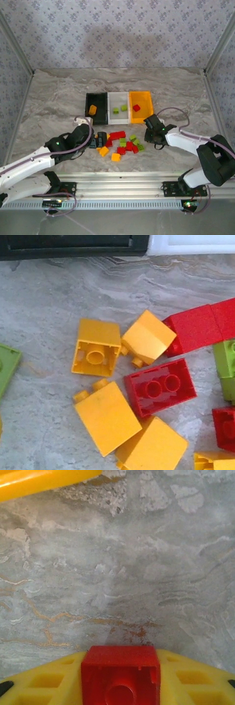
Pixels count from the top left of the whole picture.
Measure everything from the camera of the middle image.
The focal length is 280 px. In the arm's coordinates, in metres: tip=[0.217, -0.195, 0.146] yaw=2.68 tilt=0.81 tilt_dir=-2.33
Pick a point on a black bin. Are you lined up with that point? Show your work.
Black bin: at (68, 236)
Spot straight below the gripper: (94, 413)
Offset right in the picture ≈ -0.027 m
Offset up in the picture ≈ 0.123 m
Picture right, in the arm's axes = (cos(yaw), sin(yaw)) = (cos(2.68), sin(2.68)) = (-0.895, 0.445)
Picture up, in the arm's axes = (-sin(yaw), cos(yaw)) = (-0.445, -0.895)
Move = offset right × picture right + offset up × picture up = -0.027 × (-0.895, 0.445) + 0.123 × (-0.445, -0.895) = (-0.031, -0.122) m
Target = tip + move = (0.217, -0.195) + (-0.031, -0.122) = (0.186, -0.317) m
Length of the move = √((-0.031)² + (-0.122)²) = 0.126 m
Lined up (within 0.02 m)? 0.126 ≥ 0.02, so no
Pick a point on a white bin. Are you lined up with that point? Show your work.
White bin: at (210, 235)
Spot straight below the gripper: (94, 413)
Offset right in the picture ≈ 0.093 m
Offset up in the picture ≈ 0.146 m
Picture right, in the arm's axes = (cos(yaw), sin(yaw)) = (cos(2.68), sin(2.68)) = (-0.895, 0.445)
Picture up, in the arm's axes = (-sin(yaw), cos(yaw)) = (-0.445, -0.895)
Move = offset right × picture right + offset up × picture up = 0.093 × (-0.895, 0.445) + 0.146 × (-0.445, -0.895) = (-0.148, -0.089) m
Target = tip + move = (0.217, -0.195) + (-0.148, -0.089) = (0.069, -0.284) m
Length of the move = √((-0.148)² + (-0.089)²) = 0.173 m
Lined up (within 0.02 m)? 0.173 ≥ 0.02, so no
